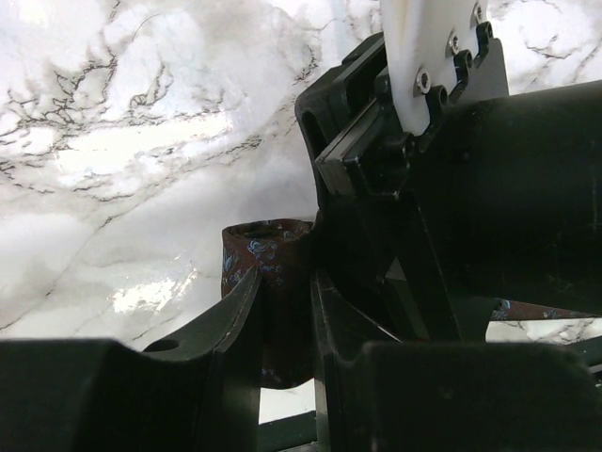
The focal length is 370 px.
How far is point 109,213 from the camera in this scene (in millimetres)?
198

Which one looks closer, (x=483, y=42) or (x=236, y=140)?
(x=483, y=42)

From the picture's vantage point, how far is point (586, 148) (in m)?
0.074

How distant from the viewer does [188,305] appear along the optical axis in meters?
0.213

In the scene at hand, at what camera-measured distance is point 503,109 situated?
89 millimetres

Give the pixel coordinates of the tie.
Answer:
(268, 273)

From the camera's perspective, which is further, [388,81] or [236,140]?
[236,140]

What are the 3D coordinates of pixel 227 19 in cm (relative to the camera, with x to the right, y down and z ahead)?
(-3.9, -10.9, 18.9)

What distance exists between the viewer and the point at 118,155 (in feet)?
0.634

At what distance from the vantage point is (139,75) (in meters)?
0.188

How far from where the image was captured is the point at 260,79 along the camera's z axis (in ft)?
0.644

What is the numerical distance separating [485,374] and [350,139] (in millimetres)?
54

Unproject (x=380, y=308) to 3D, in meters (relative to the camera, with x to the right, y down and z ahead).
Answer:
(0.031, 0.031, 0.149)

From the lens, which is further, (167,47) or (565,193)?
(167,47)

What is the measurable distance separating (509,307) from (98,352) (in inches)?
9.75

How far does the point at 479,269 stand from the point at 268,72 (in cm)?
15.3

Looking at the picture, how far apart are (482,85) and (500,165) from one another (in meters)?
0.031

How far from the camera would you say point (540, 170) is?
0.256ft
